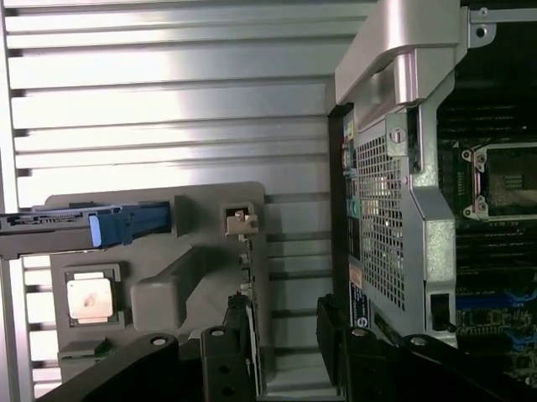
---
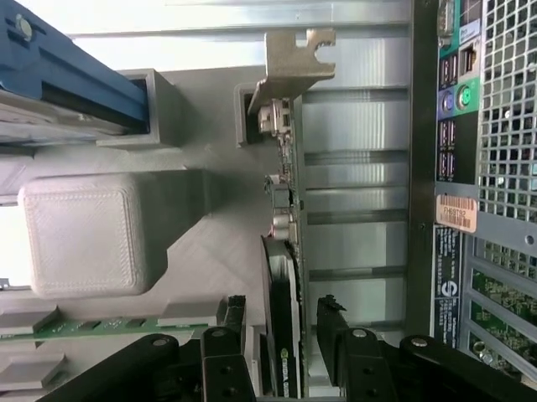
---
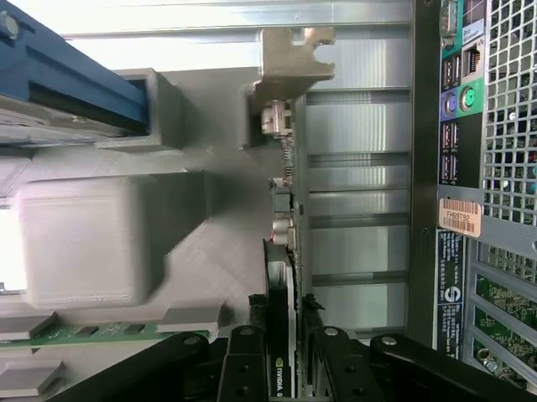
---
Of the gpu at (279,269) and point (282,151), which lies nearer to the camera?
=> The gpu at (279,269)
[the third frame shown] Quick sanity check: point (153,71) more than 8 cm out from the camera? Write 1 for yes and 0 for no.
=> 1
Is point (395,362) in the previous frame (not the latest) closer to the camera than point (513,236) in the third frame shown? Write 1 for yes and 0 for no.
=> 1
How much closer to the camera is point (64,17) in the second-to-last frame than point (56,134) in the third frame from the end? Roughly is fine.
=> 13 cm
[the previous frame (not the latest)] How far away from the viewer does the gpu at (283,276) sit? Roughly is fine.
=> 14 cm
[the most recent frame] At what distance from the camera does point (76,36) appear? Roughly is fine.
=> 20 cm
